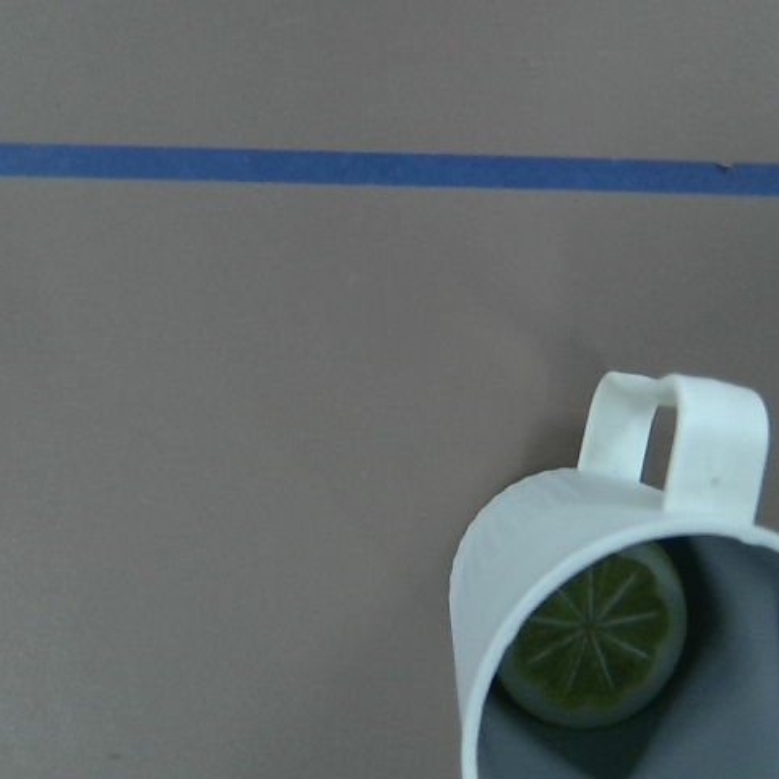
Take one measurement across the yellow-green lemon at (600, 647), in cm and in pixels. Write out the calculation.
Real size ≈ 5.9 cm
Edges: (532, 716), (676, 572)
Size in the image = √((676 − 532)² + (716 − 572)²) = 204 px
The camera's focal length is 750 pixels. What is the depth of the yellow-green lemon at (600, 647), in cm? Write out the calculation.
Distance from the camera = focal length × real size / size in the image = 750 × 5.9 / 204 = 21.7 cm
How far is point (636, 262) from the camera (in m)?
0.230
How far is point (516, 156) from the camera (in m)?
0.228
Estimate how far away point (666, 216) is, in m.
0.229
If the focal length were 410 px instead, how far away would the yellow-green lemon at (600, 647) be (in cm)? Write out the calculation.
Distance from the camera = focal length × real size / size in the image = 410 × 5.9 / 204 = 11.9 cm
